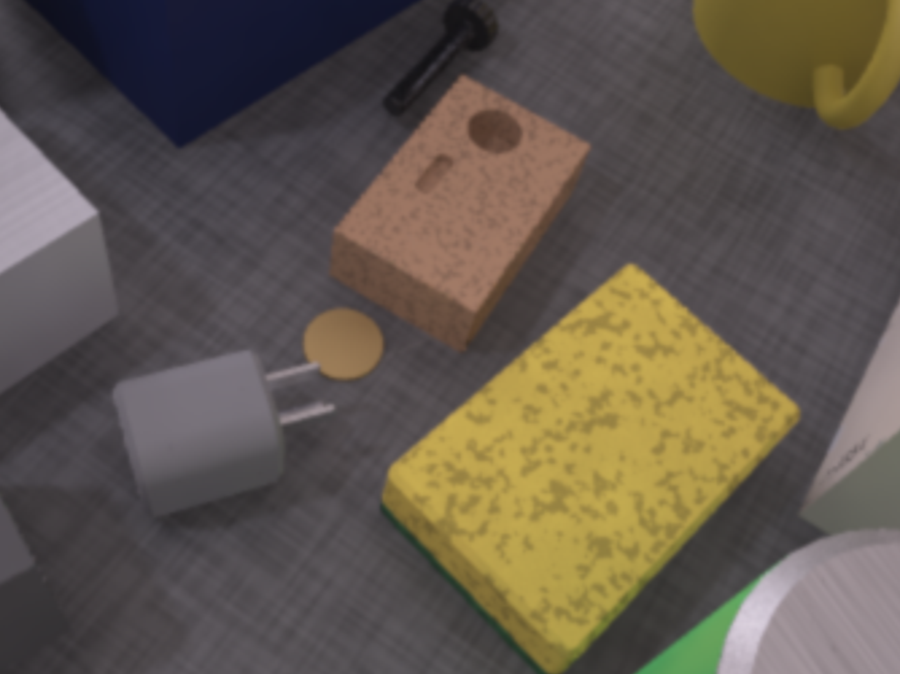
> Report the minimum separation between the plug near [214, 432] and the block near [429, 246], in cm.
3.8 cm.
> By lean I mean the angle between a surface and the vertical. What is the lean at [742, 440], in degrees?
89 deg.
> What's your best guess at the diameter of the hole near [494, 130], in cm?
1.7 cm.
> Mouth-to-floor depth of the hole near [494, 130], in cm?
1.2 cm.
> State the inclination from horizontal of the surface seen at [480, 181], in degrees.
0 deg.
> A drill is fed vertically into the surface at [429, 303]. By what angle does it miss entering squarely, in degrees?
89 deg.
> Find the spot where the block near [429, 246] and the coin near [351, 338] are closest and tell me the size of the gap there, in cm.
0.6 cm.
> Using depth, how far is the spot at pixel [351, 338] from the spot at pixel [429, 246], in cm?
3.5 cm.
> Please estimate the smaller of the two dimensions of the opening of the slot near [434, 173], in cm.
0.6 cm.
